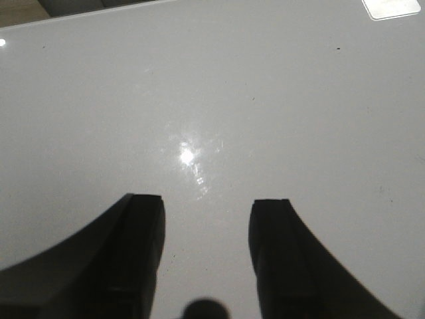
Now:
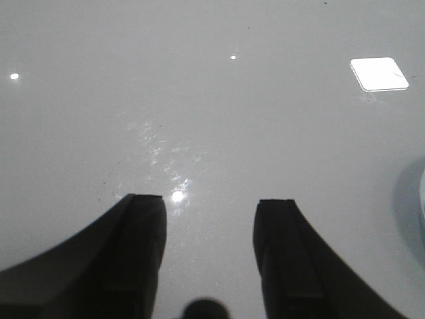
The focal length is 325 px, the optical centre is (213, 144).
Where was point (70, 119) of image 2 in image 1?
hidden
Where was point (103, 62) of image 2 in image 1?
[99, 166]
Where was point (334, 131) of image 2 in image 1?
[354, 249]
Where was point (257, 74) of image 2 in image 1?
[266, 169]
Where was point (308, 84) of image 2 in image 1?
[323, 179]
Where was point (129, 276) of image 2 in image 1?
on the gripper
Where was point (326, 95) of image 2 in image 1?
[343, 195]
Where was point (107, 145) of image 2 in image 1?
hidden
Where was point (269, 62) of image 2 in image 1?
[278, 149]
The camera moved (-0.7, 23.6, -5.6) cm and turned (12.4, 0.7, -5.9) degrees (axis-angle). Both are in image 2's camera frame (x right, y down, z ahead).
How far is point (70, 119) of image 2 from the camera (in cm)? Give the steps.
Match in image 1: hidden, so can't triangulate
Depth by eye ≈ 42.1 cm
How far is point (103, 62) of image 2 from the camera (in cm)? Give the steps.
Match in image 1: (99, 166)
Lens distortion: small
With the camera's turn undone = (99, 166) rotated by (-12.4, -0.7, 5.9) degrees = (85, 226)
Shift in y = 226 - 62 = 164 px
Pixels from centre = 226 - 144 = 82 px
Depth = (focal length * move down - pixels from centre * move ahead) / shift = (325 * 23.6 - 82 * (-5.6)) / 164 = (7670 - (-459.2)) / 164 = 8129.2 / 164 = 49.6 cm
